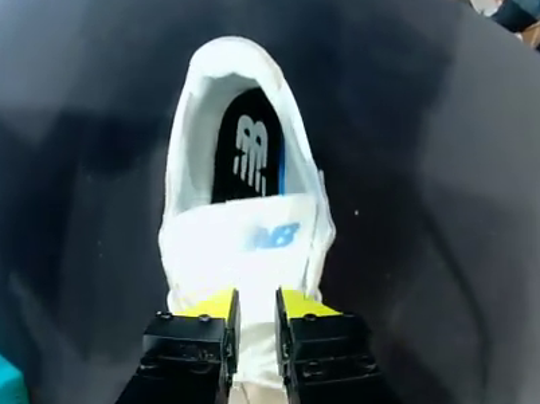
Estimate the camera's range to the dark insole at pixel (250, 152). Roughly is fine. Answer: ~202 mm
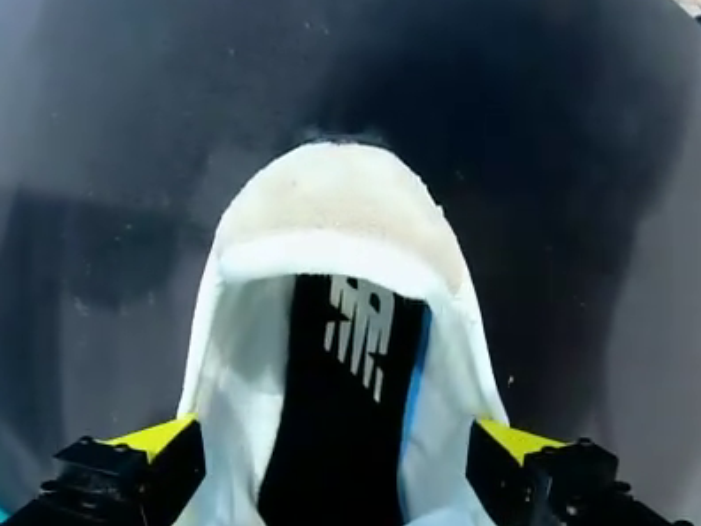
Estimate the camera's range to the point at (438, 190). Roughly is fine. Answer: ~181 mm
